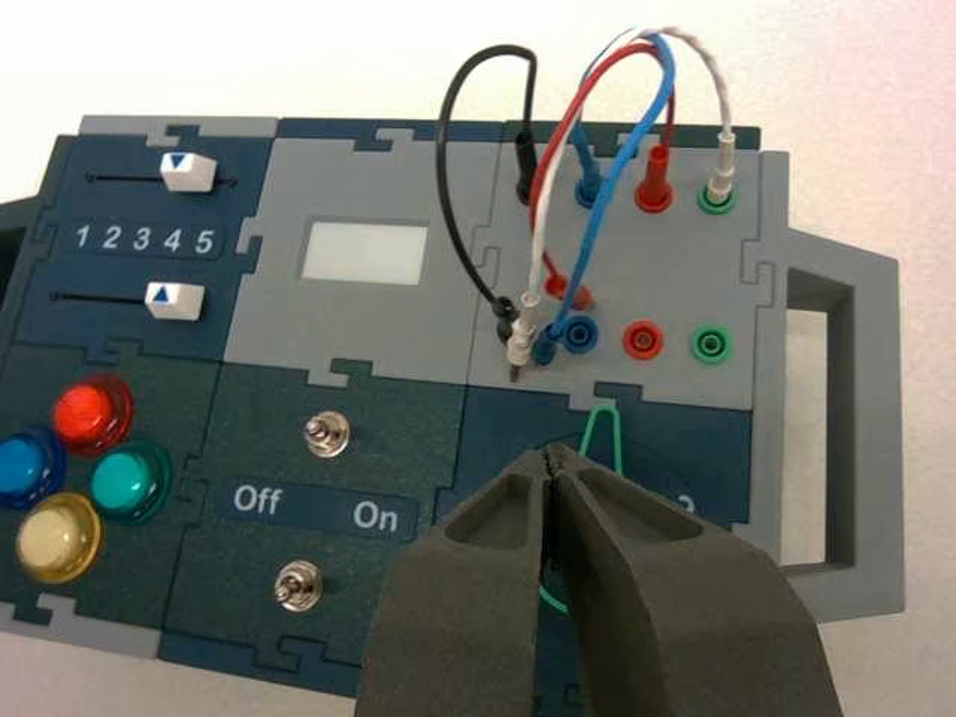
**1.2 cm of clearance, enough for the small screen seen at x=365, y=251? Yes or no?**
no

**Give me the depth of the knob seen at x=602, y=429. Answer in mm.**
220

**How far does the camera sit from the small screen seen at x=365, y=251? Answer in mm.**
254

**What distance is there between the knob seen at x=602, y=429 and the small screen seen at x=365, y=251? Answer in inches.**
4.6

